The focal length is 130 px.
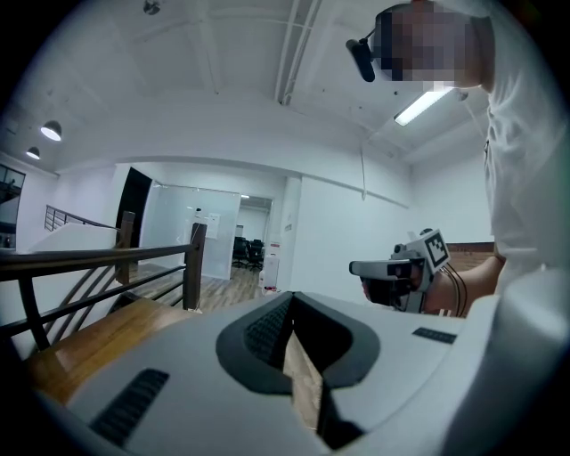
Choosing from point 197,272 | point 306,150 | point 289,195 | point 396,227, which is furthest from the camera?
point 289,195

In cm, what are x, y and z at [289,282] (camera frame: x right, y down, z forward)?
(2.7, 76.3, 174.3)

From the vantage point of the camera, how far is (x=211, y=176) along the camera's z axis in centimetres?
348.0

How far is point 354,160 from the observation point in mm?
1969

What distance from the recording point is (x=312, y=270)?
5.786ft

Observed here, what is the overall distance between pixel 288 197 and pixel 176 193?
129.28 inches

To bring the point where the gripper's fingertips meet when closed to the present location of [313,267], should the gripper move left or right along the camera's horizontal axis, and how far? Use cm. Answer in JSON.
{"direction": "right", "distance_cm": 35.9}

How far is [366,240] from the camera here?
195.1 centimetres

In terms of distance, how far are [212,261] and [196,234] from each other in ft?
7.107

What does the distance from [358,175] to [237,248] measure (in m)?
4.946

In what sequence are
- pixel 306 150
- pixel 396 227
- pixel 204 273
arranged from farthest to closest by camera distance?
pixel 204 273 → pixel 396 227 → pixel 306 150

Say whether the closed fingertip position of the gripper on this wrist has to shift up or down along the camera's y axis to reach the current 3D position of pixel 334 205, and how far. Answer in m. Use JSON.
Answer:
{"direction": "up", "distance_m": 0.363}

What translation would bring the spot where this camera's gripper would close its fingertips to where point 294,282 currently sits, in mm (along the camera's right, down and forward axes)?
(89, 695, 1600)

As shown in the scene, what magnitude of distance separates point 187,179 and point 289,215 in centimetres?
335.6

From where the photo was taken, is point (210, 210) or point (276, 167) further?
point (210, 210)

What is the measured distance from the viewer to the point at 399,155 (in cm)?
217.7

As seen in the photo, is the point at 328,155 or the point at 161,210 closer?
the point at 328,155

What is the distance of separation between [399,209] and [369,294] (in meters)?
2.807

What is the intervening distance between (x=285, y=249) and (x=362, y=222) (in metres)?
1.348

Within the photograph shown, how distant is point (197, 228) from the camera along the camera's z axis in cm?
154.7

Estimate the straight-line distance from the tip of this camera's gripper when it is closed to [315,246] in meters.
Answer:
1.738

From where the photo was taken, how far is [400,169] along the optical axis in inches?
86.51

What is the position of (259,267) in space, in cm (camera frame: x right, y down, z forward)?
(-107.4, 161.2, 509.2)

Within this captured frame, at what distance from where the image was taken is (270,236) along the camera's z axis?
3.259 metres

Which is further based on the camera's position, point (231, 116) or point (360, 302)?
point (360, 302)

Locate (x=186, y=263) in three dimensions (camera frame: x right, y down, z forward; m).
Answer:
(-1.137, 0.415, 1.292)

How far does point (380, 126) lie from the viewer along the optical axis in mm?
1732
